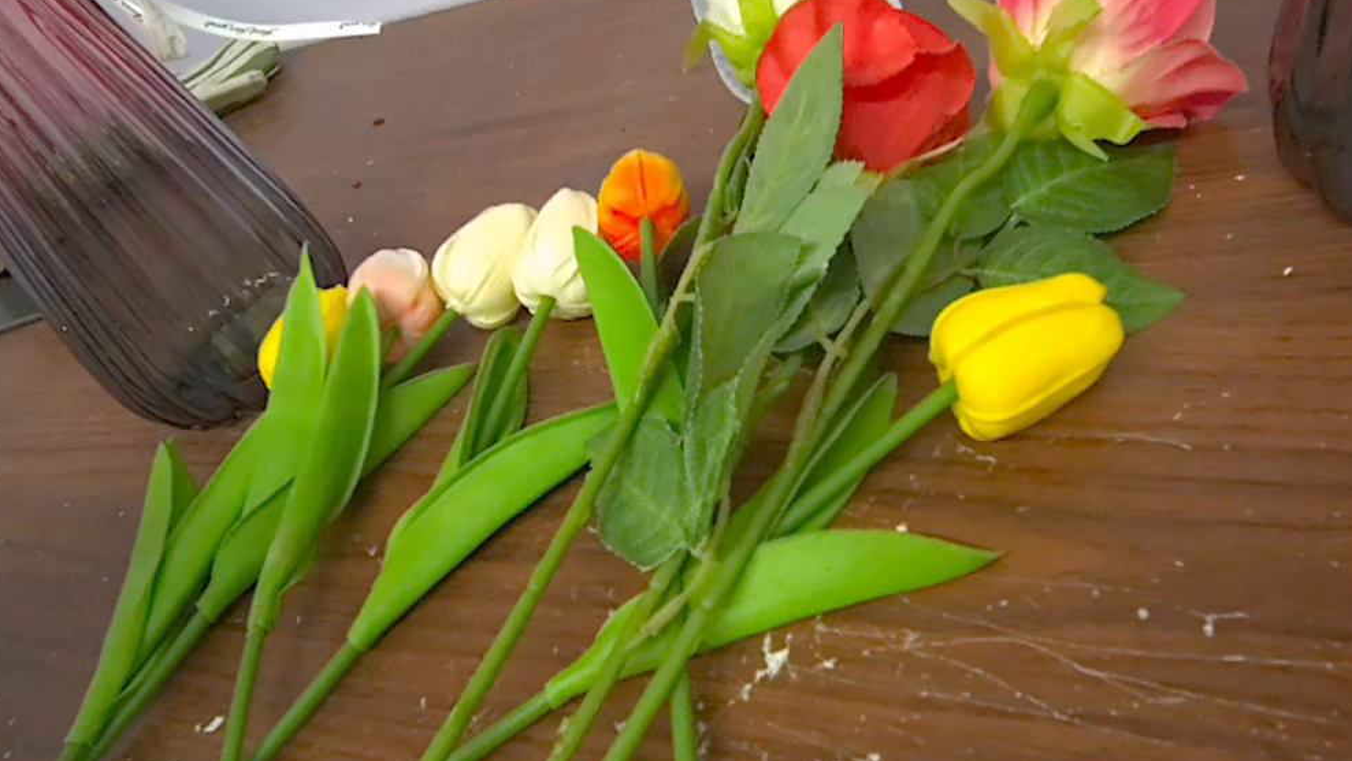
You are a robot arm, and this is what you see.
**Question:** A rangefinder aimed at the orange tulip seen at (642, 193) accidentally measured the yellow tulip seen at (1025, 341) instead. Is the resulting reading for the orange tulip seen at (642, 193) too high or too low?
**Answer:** Too low.

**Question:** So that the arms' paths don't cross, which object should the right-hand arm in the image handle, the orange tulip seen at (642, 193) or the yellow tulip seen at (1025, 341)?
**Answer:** The yellow tulip.

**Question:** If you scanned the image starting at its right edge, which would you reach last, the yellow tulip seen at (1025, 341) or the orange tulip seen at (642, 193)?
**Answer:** The orange tulip.

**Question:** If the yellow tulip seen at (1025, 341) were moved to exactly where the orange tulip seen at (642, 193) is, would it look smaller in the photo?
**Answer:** Yes.

